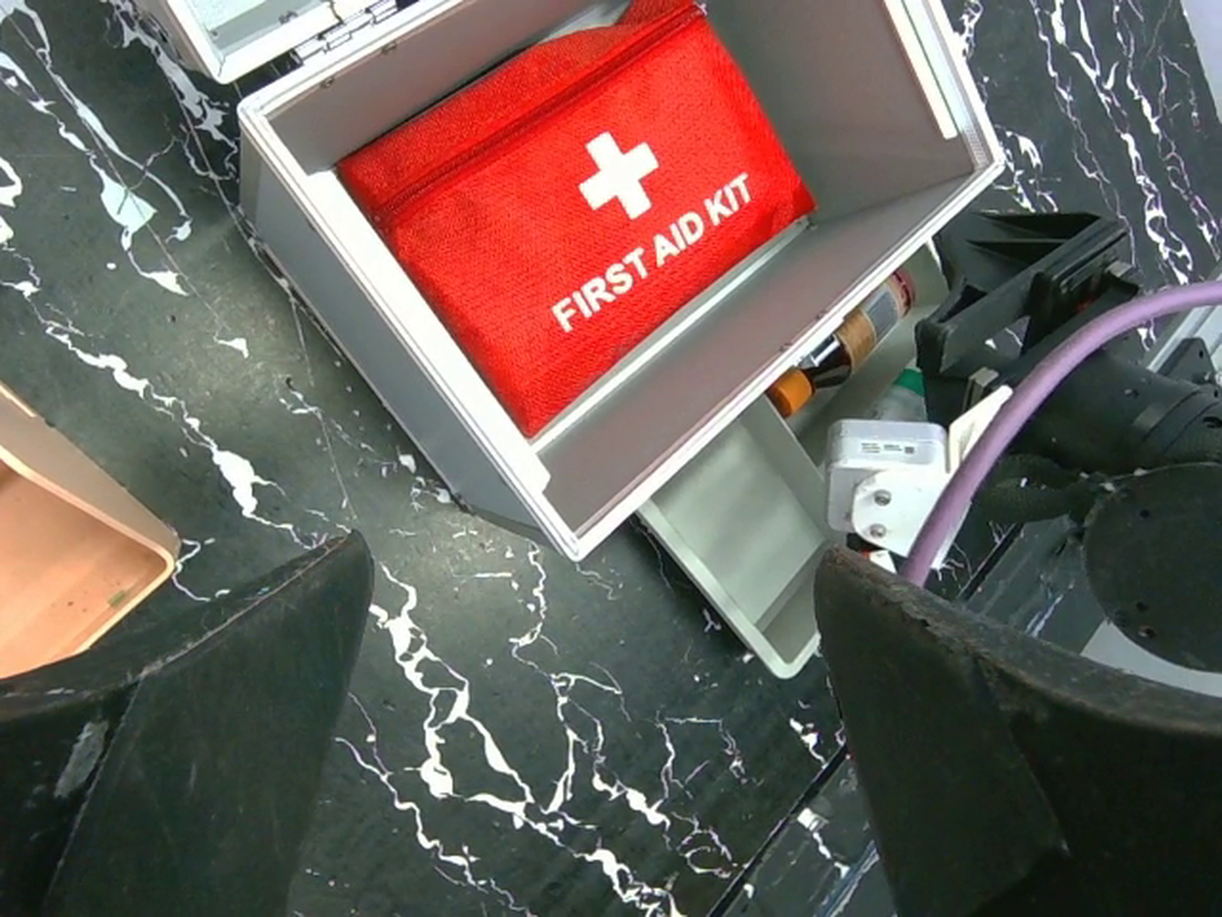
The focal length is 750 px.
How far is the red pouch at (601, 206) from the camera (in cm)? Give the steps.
Actual size ≈ 12.7 cm
Edge pixels: (502, 66), (675, 311)
Size in pixels = √((675 − 502)² + (311 − 66)²) = 300 px
Distance = focal length × actual size / size in pixels = 750 × 12.7 / 300 = 31.8 cm
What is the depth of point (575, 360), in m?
0.33
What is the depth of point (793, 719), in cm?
43.7
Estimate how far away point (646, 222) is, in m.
0.33
